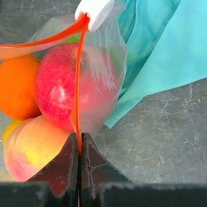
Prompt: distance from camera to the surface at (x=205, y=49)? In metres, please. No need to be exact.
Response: Around 0.33 m.

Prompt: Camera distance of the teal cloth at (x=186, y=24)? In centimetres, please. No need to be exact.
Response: Around 32 cm.

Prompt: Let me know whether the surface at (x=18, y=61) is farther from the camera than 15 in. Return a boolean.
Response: False

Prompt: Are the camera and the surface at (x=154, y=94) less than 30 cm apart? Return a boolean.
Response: False

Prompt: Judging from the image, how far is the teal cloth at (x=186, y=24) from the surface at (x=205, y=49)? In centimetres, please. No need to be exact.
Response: Around 4 cm.

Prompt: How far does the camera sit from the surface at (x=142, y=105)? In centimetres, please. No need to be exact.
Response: Around 36 cm.

